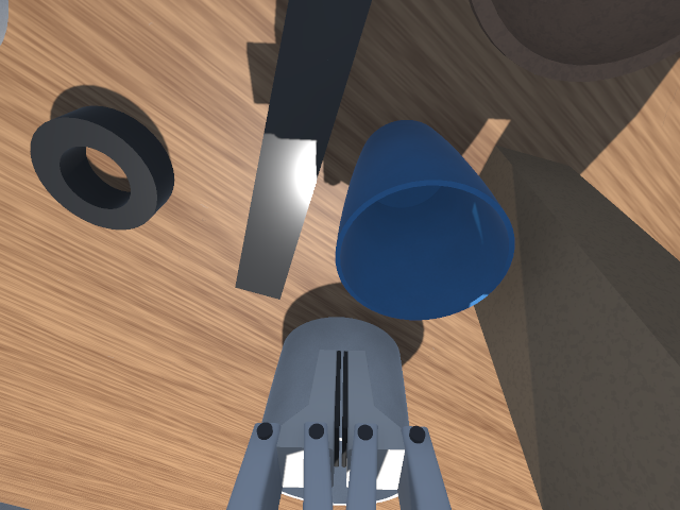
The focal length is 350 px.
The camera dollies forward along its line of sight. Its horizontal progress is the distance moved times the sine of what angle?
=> 37°
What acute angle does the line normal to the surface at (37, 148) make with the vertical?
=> 0°
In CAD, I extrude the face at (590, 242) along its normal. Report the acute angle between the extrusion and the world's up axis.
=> 90°
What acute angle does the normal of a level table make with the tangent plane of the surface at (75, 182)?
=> 0°
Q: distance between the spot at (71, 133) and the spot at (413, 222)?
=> 0.158 m
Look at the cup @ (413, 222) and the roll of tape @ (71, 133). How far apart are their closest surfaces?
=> 0.093 m
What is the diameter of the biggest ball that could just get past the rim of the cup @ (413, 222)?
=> 0.052 m
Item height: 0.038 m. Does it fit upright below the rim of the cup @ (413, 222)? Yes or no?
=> yes
